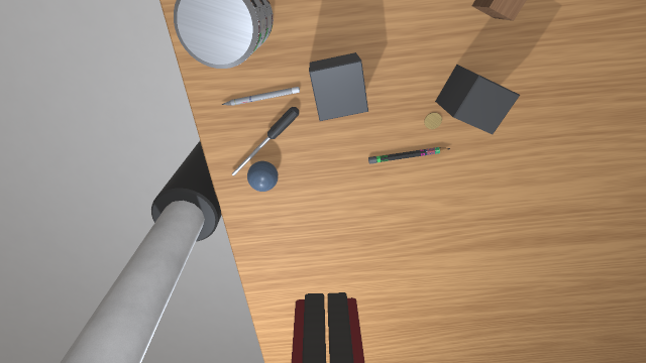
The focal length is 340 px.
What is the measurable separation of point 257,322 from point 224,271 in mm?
996

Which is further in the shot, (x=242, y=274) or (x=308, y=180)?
(x=242, y=274)

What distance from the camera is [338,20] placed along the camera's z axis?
1.243 ft

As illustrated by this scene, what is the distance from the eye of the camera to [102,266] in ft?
4.934

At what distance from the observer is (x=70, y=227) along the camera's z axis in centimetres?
140.1

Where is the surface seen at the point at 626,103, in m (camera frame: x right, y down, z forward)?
(0.380, -0.098, 0.432)

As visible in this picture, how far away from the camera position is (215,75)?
403mm

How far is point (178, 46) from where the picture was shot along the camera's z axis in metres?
0.388

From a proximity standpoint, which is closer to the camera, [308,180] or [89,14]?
[308,180]

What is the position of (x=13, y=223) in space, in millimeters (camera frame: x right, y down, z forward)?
(-1243, 168, 1385)

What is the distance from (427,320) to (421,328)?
23mm

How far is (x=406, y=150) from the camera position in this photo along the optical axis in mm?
456

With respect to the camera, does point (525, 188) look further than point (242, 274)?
No

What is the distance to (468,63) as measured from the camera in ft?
1.325

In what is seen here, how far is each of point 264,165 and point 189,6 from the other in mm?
207

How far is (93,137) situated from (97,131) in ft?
0.101

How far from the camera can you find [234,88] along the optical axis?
0.411 m

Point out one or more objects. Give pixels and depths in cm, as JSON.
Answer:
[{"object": "coin", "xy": [433, 120], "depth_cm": 43.5}, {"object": "screwdriver", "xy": [274, 132], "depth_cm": 42.5}, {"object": "can", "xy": [222, 29], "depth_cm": 26.9}, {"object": "ball", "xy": [262, 175], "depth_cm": 42.6}, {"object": "pencil", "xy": [406, 154], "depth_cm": 44.9}, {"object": "block", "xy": [338, 86], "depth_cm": 35.9}]
